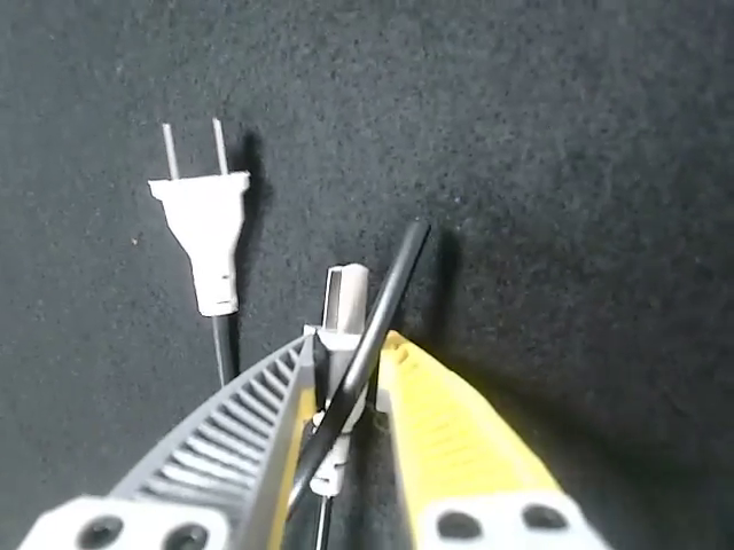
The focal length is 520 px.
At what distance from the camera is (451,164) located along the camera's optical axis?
4.93 inches

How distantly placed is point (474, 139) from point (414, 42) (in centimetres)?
2.8

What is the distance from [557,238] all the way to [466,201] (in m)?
0.023

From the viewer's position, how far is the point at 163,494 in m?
0.082

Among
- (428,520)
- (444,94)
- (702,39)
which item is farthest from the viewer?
(444,94)

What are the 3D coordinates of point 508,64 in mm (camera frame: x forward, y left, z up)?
(117, -34, 46)

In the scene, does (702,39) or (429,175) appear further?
(429,175)

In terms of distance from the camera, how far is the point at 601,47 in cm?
10.9

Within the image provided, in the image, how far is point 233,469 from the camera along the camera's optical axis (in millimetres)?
87

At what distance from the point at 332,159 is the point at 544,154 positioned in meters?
0.053

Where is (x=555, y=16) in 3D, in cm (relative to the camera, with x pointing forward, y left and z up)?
(11.1, -4.3, 5.4)

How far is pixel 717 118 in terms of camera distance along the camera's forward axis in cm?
10.2

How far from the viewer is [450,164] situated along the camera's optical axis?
0.411 ft

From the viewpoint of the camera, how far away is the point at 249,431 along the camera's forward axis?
96 mm

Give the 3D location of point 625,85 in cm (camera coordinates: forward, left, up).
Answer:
(10.8, -5.6, 3.8)

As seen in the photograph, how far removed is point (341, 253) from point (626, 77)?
0.253 feet

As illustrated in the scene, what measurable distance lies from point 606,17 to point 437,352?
0.083 m

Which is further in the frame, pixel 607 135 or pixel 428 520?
pixel 607 135

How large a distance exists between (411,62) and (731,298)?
0.283 ft

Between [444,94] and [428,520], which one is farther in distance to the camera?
[444,94]

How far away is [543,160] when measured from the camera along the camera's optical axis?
0.382 feet

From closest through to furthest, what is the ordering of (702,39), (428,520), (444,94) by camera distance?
(428,520)
(702,39)
(444,94)

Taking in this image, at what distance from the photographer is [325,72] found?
0.446 ft
